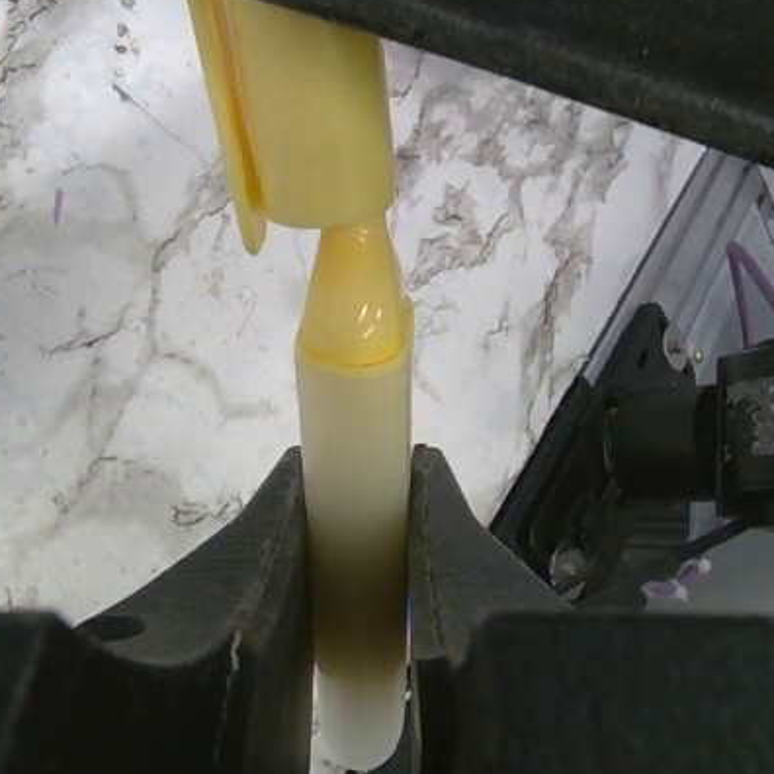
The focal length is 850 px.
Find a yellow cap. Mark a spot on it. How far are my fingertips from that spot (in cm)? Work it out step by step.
Where the fingertips would meet: at (365, 465), depth ≈ 14.9 cm
Yellow cap: at (292, 65), depth ≈ 8.4 cm
Ahead = object depth − fingertip depth = 8.4 − 14.9 = -6.5 cm
Right of the fingertips ≈ -0.4 cm
Down from the fingertips ≈ -4.8 cm
Total distance = √(ahead² + right² + down²) = √((-6.5)² + (-0.4)² + (-4.8)²) = 8.1 cm
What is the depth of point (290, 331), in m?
0.337
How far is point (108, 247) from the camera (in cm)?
28.8
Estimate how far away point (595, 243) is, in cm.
50.6
